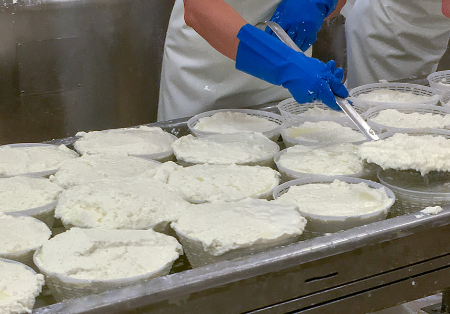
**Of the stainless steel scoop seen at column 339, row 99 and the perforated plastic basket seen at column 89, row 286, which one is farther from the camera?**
The stainless steel scoop is further.

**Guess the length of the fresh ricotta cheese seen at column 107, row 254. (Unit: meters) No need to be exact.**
0.21 m end to end.

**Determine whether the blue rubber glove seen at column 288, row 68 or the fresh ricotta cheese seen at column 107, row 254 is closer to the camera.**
The fresh ricotta cheese.

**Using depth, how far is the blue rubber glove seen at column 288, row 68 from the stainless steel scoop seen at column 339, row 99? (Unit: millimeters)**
Looks like 111 mm.

